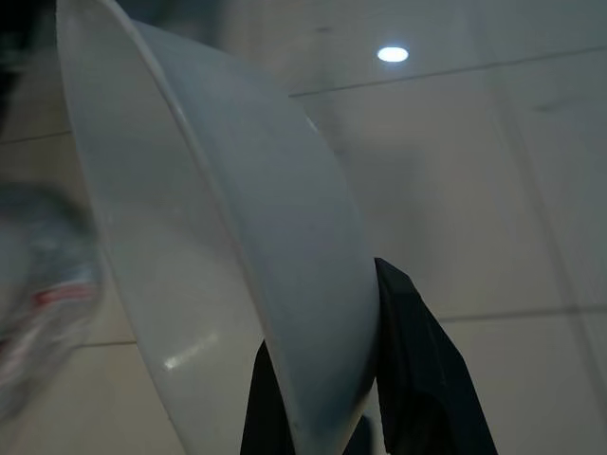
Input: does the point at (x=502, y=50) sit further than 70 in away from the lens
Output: no
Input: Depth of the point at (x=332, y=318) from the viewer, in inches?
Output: 2.6 in
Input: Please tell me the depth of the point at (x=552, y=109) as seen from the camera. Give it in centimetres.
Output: 85.5 cm
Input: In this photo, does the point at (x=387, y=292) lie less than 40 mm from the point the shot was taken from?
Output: no
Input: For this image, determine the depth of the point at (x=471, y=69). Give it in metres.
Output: 0.926 m
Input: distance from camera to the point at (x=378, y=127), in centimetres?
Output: 89.6 cm
